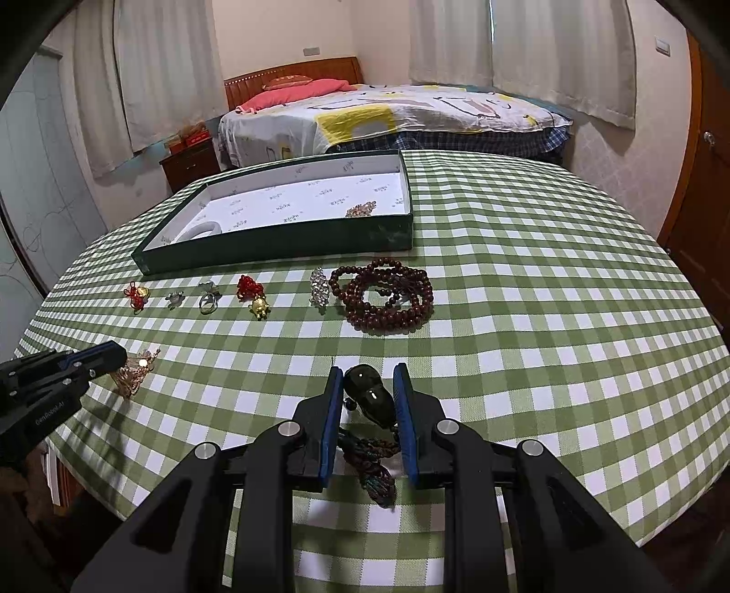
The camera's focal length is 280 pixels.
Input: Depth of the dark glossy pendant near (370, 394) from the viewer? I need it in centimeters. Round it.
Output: 12 centimeters
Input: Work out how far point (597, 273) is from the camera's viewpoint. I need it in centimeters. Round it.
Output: 20 centimeters
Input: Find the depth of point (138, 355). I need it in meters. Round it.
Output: 0.18 meters
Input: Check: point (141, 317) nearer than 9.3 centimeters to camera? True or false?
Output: False
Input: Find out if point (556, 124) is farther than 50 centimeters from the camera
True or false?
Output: True
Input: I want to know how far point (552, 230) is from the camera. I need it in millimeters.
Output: 249 millimeters
